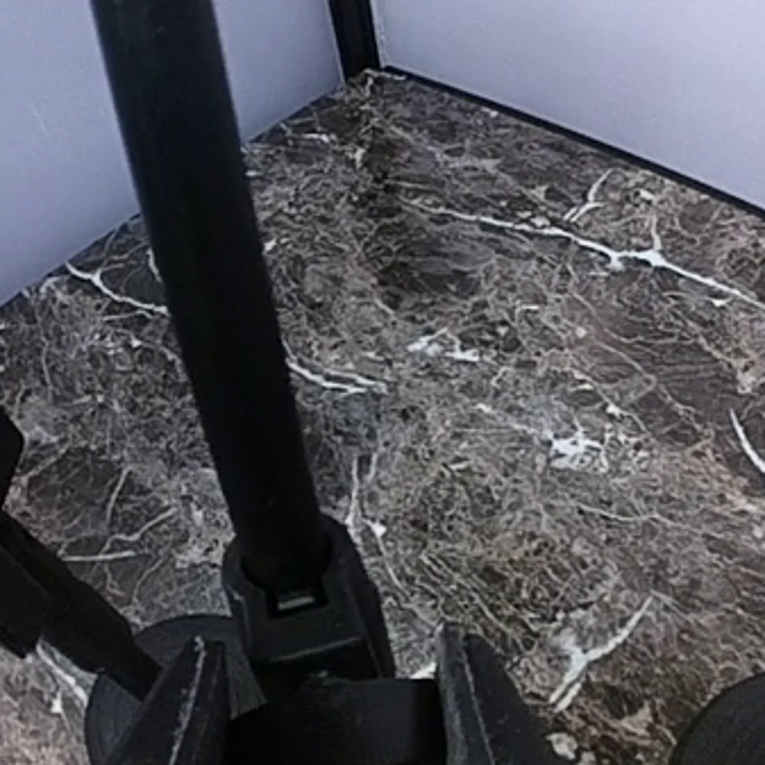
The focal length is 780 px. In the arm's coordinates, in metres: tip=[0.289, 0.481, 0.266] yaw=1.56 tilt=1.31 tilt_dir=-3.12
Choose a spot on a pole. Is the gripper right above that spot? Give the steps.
Pole: at (194, 185)
Spot straight below the gripper: (331, 671)
Error right in the picture ≈ -0.005 m
Error up in the picture ≈ 0.027 m
Picture right, in the arm's axes = (cos(yaw), sin(yaw)) = (cos(1.56), sin(1.56)) = (0.011, 1.000)
Picture up, in the arm's axes = (-sin(yaw), cos(yaw)) = (-1.000, 0.011)
Move = error right × picture right + error up × picture up = -0.005 × (0.011, 1.000) + 0.027 × (-1.000, 0.011) = (-0.027, -0.005) m
Goal = tip + move = (0.289, 0.481) + (-0.027, -0.005) = (0.262, 0.476) m
Distance to move = √((-0.027)² + (-0.005)²) = 0.027 m
Lined up (within 0.02 m)? 0.027 ≥ 0.02, so no
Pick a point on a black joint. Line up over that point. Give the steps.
Black joint: at (300, 620)
Spot straight below the gripper: (331, 671)
Error right in the picture ≈ -0.004 m
Error up in the picture ≈ 0.006 m
Picture right, in the arm's axes = (cos(yaw), sin(yaw)) = (cos(1.56), sin(1.56)) = (0.011, 1.000)
Picture up, in the arm's axes = (-sin(yaw), cos(yaw)) = (-1.000, 0.011)
Move = error right × picture right + error up × picture up = -0.004 × (0.011, 1.000) + 0.006 × (-1.000, 0.011) = (-0.006, -0.004) m
Goal = tip + move = (0.289, 0.481) + (-0.006, -0.004) = (0.283, 0.477) m
Distance to move = √((-0.006)² + (-0.004)²) = 0.007 m
Lined up to begin with (within 0.02 m)? 0.007 < 0.02, so yes
